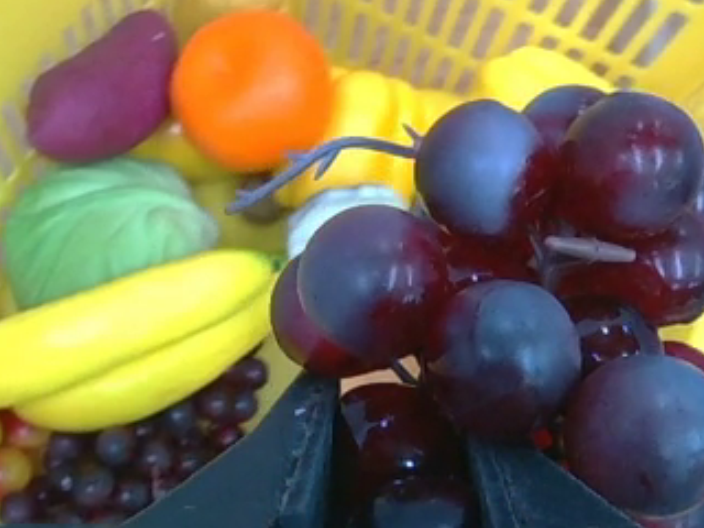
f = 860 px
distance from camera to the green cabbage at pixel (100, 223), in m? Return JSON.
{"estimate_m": 0.390}
